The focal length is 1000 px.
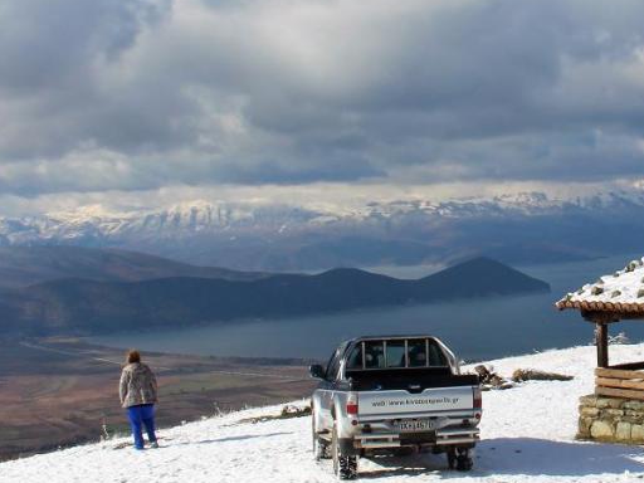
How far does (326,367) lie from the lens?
1838 cm

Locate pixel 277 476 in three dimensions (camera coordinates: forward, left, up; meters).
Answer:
(17.87, 0.74, -4.12)

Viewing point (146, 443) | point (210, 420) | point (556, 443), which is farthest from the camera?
point (210, 420)

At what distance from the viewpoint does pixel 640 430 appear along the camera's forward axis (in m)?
19.5

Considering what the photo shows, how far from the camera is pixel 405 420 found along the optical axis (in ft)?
52.7

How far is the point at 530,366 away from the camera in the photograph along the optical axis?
37.4m

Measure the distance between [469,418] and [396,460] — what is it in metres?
2.63

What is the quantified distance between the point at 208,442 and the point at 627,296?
33.4 feet

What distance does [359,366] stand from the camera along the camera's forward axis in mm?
18150

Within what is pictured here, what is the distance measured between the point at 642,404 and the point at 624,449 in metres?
1.29

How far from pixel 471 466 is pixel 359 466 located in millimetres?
2317

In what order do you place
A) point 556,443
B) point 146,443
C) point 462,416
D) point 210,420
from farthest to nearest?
point 210,420 > point 146,443 > point 556,443 > point 462,416

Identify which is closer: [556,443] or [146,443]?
[556,443]

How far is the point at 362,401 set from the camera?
16000mm

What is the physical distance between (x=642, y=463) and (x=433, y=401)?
4.18 m

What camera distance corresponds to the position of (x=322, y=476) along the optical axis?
1743 centimetres

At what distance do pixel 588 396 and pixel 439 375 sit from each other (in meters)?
5.28

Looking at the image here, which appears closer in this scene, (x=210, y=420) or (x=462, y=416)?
(x=462, y=416)

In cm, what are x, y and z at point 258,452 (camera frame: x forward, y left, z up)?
(2112, 125, -435)

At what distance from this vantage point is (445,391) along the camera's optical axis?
16036 mm

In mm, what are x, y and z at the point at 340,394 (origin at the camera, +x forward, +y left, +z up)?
(16342, -319, -2479)

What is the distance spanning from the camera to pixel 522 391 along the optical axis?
97.0ft
